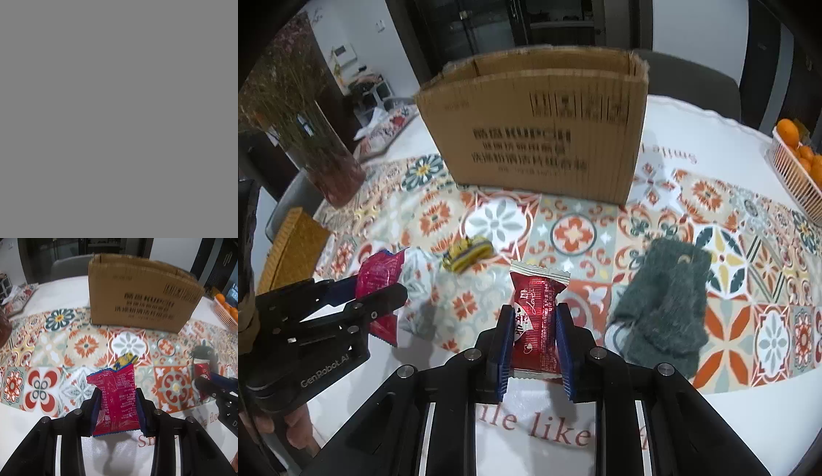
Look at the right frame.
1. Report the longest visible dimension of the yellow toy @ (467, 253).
5.7 centimeters
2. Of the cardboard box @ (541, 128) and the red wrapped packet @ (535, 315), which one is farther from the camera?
The cardboard box
